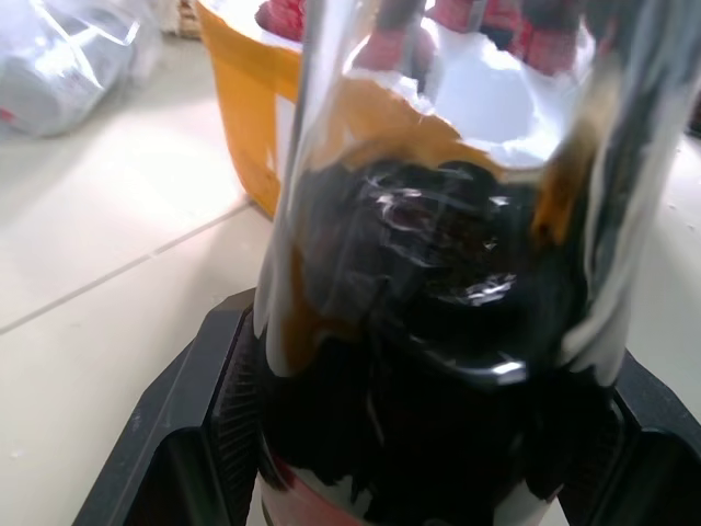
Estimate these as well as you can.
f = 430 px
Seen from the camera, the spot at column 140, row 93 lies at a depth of 323 mm.
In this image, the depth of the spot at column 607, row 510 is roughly 62 mm.
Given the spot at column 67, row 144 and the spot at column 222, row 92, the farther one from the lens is the spot at column 67, row 144.
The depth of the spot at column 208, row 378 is 63 mm.
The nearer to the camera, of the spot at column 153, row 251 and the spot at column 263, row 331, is the spot at column 263, row 331.
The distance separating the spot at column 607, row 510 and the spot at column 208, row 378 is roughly 61 mm.
